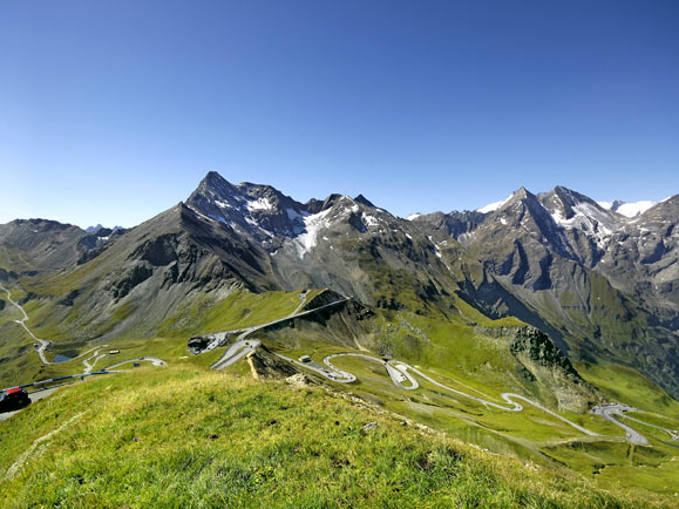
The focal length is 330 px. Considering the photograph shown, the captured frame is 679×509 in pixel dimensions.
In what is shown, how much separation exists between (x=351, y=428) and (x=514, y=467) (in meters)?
7.15

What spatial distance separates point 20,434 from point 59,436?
8.89m

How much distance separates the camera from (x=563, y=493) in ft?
36.2

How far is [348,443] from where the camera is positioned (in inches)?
556

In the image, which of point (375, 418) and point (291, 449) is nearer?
point (291, 449)

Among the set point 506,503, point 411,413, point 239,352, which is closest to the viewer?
point 506,503

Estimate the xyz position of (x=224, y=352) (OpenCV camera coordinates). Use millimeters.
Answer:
(-22481, 20162, 66437)

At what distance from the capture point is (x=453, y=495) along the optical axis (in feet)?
34.1

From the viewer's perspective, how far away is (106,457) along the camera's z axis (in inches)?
527

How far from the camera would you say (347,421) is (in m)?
16.9

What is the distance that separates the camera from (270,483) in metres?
11.1

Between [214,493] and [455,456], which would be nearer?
[214,493]

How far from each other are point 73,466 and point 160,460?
3.10 meters

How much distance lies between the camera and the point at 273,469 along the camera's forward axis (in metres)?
12.0

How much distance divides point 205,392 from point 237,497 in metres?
11.9

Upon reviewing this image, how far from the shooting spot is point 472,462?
41.1 ft

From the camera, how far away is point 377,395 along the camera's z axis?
228 feet

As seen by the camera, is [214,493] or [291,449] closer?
[214,493]

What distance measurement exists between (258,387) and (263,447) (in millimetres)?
9038

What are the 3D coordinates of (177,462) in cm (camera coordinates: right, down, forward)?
(-602, 795, 1262)

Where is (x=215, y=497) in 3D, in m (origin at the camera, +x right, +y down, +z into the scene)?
(-3.69, 7.41, 10.03)

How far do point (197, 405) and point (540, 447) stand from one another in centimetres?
7950

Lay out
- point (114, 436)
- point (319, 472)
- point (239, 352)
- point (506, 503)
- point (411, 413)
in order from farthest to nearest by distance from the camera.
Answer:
point (239, 352) → point (411, 413) → point (114, 436) → point (319, 472) → point (506, 503)
